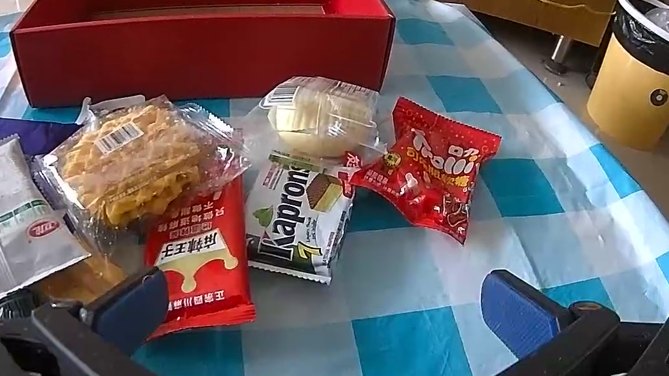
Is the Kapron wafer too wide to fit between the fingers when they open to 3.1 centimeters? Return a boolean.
True
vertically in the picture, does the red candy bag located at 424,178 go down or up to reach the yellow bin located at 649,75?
up
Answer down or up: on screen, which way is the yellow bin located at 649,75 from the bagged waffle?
up
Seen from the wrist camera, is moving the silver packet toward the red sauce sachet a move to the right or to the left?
right
